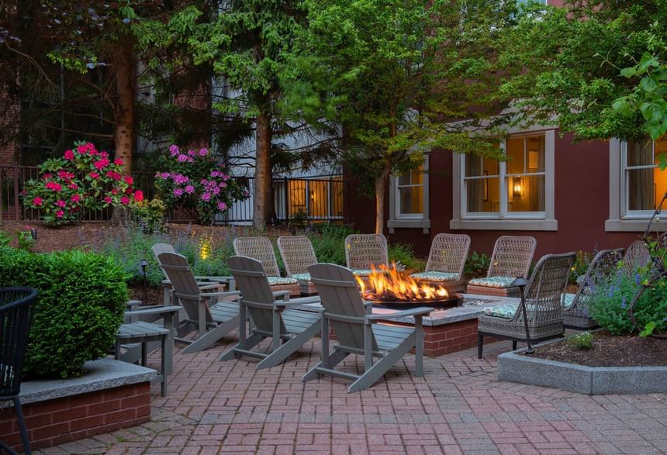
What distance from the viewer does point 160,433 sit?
436 centimetres

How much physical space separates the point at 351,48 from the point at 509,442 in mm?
7365

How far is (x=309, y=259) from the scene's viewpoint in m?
11.0

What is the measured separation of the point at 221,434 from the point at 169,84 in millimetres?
11522

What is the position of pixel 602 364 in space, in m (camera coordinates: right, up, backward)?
(2.19, -1.12, -5.35)

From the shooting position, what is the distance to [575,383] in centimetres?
521

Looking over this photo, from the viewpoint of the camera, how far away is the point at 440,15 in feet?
34.9

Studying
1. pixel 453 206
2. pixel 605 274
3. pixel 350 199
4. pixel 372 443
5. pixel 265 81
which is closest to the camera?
pixel 372 443

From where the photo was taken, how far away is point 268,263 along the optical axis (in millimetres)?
10562

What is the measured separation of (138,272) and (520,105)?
19.9 feet

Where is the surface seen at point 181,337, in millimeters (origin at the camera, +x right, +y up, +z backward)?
(-1771, -1279, -7641)

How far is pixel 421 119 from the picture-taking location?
1120 centimetres

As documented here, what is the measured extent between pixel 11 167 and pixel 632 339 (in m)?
10.9

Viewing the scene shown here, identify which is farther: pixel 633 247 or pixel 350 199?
pixel 350 199

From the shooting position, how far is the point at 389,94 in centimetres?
1130

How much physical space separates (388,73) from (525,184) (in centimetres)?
397

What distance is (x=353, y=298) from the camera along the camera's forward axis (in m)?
5.48

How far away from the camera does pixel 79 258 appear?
444 cm

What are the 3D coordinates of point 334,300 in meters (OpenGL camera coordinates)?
(0.01, -0.63, -5.68)

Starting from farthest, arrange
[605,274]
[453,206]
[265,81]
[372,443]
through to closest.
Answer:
[453,206]
[265,81]
[605,274]
[372,443]

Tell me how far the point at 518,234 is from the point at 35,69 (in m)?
9.91

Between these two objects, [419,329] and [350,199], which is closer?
[419,329]

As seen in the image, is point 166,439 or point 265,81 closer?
point 166,439
